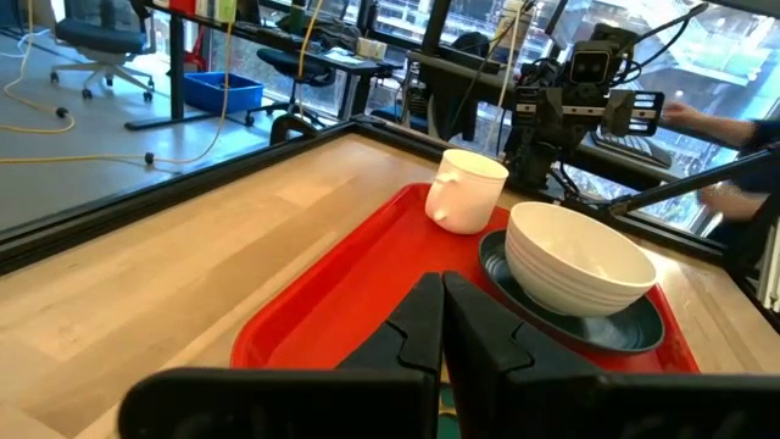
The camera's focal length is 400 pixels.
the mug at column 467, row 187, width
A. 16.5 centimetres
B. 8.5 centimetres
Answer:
B
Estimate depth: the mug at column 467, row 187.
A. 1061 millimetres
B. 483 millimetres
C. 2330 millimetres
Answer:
B
